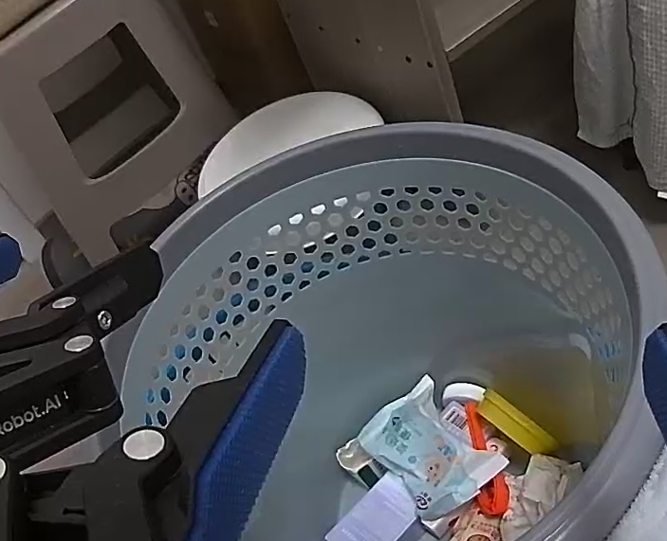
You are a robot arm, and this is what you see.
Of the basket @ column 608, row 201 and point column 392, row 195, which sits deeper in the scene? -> point column 392, row 195
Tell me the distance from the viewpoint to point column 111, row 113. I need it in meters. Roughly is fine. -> 1.08 meters
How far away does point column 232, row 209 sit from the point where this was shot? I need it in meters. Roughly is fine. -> 0.34 meters
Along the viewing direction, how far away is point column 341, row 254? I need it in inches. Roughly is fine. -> 15 inches
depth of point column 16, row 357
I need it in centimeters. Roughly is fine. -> 12 centimeters
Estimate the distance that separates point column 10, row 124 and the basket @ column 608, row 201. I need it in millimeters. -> 765 millimeters
